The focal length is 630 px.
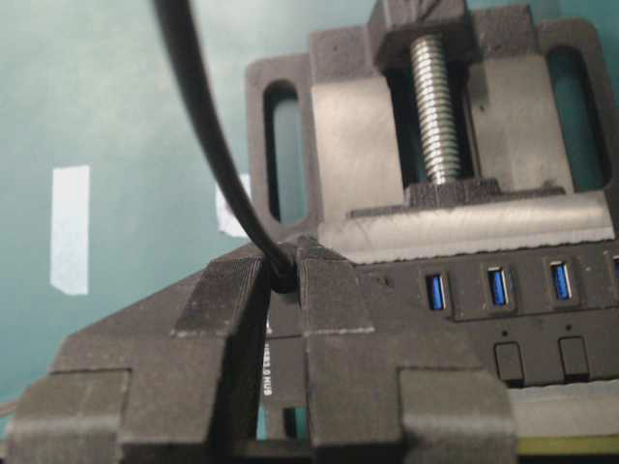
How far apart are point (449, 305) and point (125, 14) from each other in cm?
22.5

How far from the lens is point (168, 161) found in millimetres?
297

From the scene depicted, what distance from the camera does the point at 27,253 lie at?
0.957 ft

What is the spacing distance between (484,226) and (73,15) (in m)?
0.24

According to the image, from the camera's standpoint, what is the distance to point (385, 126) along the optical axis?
0.848 ft

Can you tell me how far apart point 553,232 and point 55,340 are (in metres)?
0.21

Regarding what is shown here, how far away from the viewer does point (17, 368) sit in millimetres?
278

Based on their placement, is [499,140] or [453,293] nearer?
[453,293]

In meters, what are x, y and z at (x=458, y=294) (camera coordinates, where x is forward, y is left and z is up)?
(0.211, -0.051, -0.019)

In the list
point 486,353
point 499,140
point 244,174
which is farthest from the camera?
point 244,174

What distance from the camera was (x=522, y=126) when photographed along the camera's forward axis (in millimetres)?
253

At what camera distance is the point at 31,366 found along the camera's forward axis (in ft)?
0.91

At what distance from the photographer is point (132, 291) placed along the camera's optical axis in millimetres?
282

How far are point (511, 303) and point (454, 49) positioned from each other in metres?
0.11

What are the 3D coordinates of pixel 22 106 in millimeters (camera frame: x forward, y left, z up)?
(313, 141, 66)

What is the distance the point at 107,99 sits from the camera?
0.31 m

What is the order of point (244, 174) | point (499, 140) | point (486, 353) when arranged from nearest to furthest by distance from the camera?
point (486, 353) → point (499, 140) → point (244, 174)

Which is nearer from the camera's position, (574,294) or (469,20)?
(574,294)

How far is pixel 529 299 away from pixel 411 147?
97mm

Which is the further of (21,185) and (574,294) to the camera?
(21,185)

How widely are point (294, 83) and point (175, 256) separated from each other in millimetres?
97

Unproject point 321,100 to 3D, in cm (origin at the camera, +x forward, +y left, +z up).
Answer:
(26.5, -0.7, 5.9)

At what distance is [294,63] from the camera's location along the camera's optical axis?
29.4 cm
